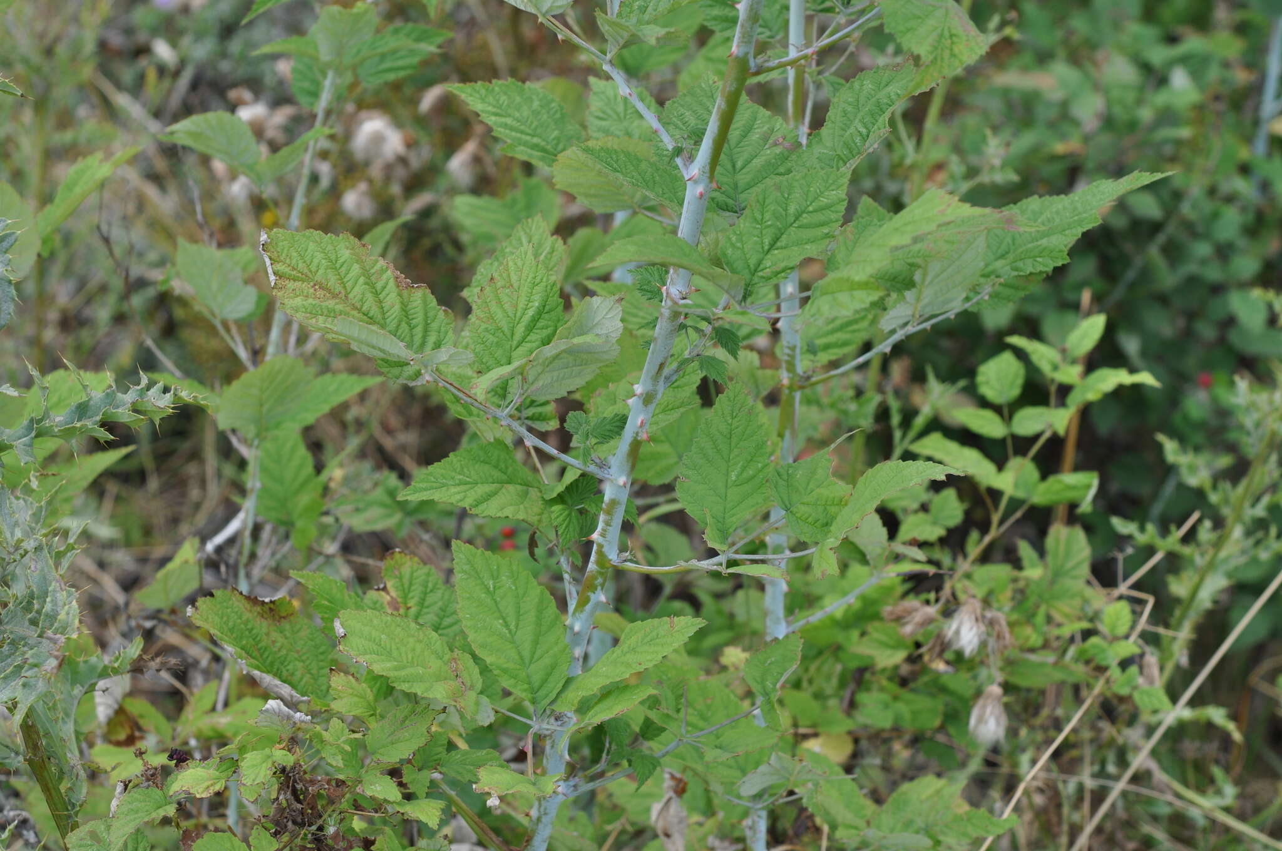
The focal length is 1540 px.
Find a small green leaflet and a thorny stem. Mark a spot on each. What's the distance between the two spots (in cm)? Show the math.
Small green leaflet: pixel (359, 300), depth: about 48.9 cm
Thorny stem: pixel (300, 200), depth: about 70.0 cm
Offset across the image: about 9.1 cm
Depth offset = 70.0 - 48.9 = 21.1 cm
Distance = sqrt(offset across the image^2 + depth offset^2) = sqrt(9.1^2 + 21.1^2) = 23.0 cm
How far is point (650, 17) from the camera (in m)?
0.488
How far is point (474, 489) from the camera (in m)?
0.522
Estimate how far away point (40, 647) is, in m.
0.509
